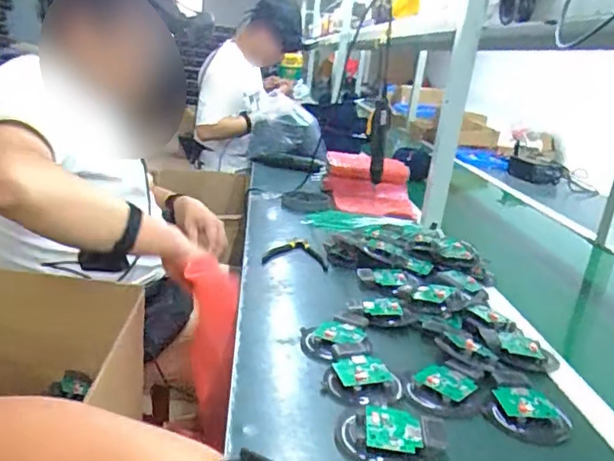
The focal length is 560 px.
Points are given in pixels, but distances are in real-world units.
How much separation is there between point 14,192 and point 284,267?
0.447m

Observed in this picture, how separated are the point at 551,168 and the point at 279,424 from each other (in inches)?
66.72

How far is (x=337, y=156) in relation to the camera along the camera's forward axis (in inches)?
58.80

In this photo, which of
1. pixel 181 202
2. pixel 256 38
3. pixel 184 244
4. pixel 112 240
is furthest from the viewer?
pixel 256 38

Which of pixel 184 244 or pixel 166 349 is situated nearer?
pixel 184 244

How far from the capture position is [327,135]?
1908mm

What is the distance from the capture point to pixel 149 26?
3.413 ft

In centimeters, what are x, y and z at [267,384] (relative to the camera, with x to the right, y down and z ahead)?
(-4.6, 17.7, 63.8)

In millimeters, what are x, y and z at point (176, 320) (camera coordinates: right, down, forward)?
(-251, 174, 1069)

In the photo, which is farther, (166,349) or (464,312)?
(166,349)

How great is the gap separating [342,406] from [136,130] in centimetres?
158.6

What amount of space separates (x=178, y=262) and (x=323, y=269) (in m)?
0.251

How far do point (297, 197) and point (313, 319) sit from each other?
2.099 feet

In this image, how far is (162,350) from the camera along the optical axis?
105.8cm

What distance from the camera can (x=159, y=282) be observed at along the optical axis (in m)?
1.082

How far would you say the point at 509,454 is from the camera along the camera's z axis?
22.30 inches

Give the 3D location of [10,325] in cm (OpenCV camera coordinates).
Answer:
(-48.5, 15.5, 90.8)

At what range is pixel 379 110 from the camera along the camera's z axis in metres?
1.184

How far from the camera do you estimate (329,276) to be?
0.951 meters

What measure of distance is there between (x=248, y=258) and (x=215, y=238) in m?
0.236

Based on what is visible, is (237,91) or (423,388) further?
(237,91)

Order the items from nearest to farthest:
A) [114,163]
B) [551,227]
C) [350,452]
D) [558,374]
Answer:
[350,452]
[558,374]
[114,163]
[551,227]

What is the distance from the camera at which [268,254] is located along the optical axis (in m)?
1.030
